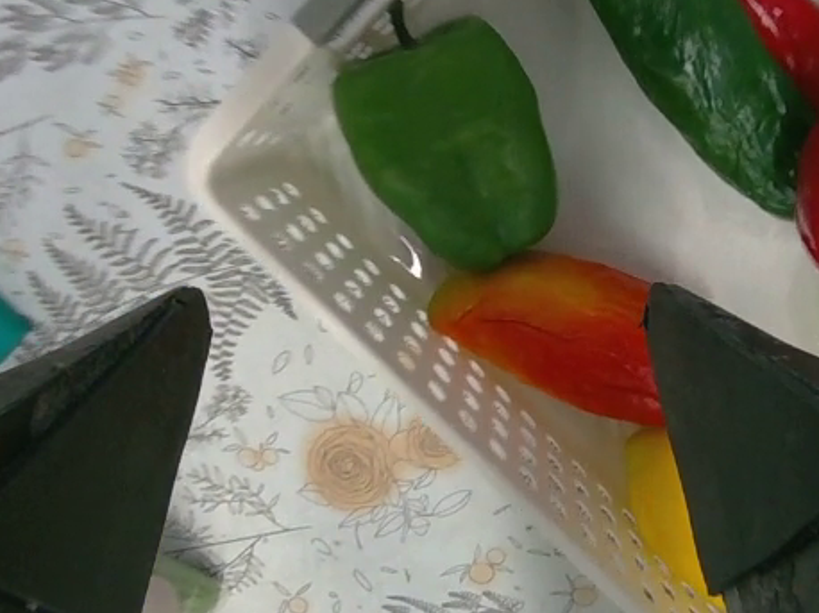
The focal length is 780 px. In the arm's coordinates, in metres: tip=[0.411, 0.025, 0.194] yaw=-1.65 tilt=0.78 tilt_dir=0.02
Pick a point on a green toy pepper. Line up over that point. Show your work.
Green toy pepper: at (435, 100)
Going straight down, the gripper lands at: (464, 224)
Gap right in the image ≈ -0.008 m
Gap up in the image ≈ 0.042 m
Image right, in the arm's axes = (cos(yaw), sin(yaw)) = (cos(-1.65), sin(-1.65)) = (-0.079, -0.997)
Image up, in the arm's axes = (-sin(yaw), cos(yaw)) = (0.997, -0.079)
Move = gap right × image right + gap up × image up = -0.008 × (-0.079, -0.997) + 0.042 × (0.997, -0.079) = (0.043, 0.005) m
New position = tip + move = (0.411, 0.025) + (0.043, 0.005) = (0.454, 0.030) m
Length of the move = √(0.043² + 0.005²) = 0.043 m
Lined up to begin with (within 0.02 m)? 0.043 ≥ 0.02, so no
